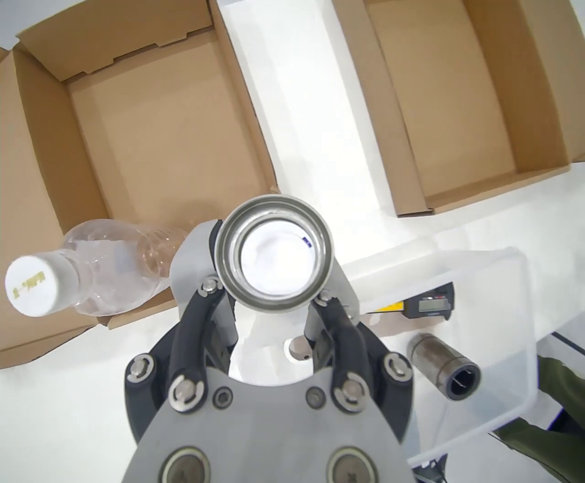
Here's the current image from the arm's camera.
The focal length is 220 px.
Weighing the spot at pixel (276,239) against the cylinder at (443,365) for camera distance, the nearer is the spot at pixel (276,239).
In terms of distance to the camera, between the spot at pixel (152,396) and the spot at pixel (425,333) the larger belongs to the spot at pixel (425,333).
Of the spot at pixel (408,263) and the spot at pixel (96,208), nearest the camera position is the spot at pixel (96,208).
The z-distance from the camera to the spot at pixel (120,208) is 26.6 cm.
